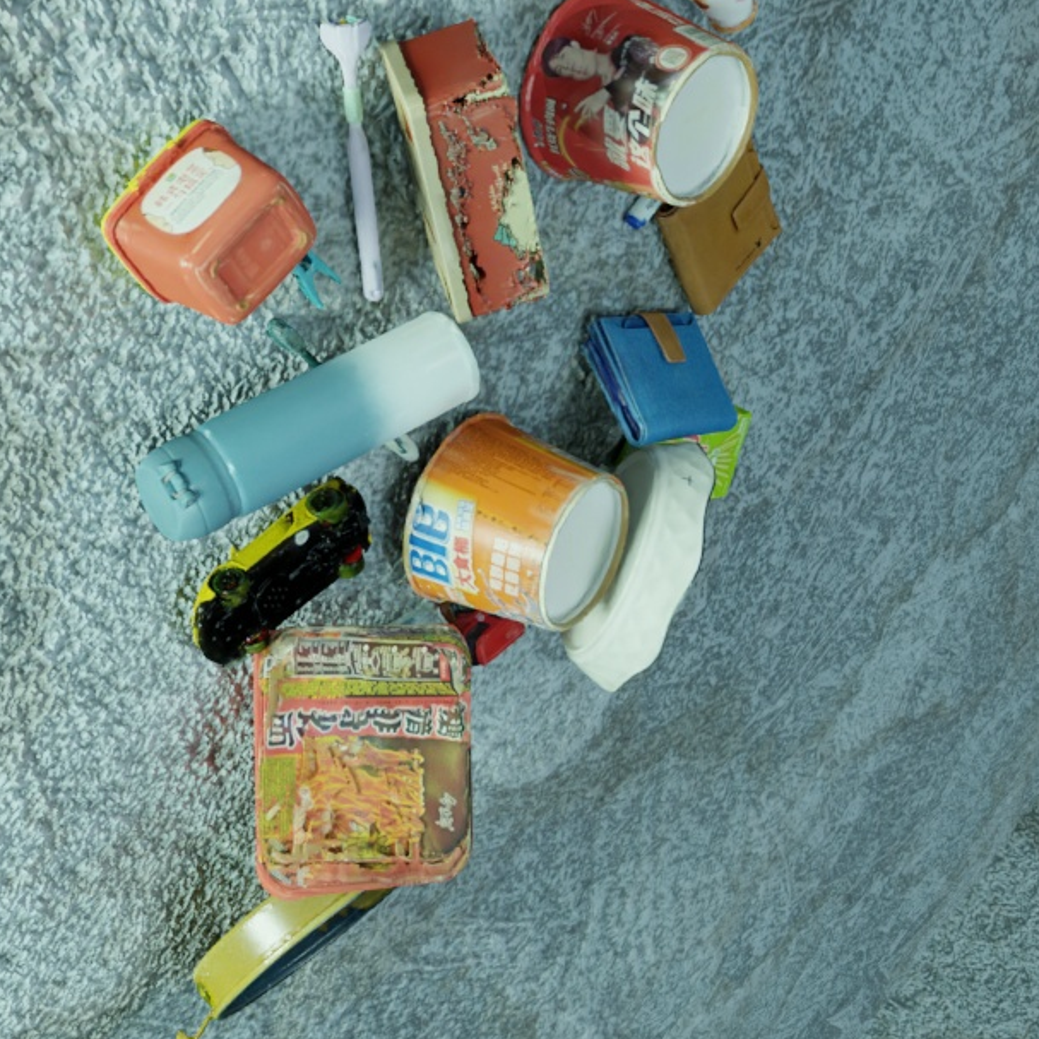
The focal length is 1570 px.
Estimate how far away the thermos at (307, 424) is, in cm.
97.3
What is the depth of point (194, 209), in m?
0.81
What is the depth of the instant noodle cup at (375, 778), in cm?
111.4
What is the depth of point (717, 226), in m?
1.24
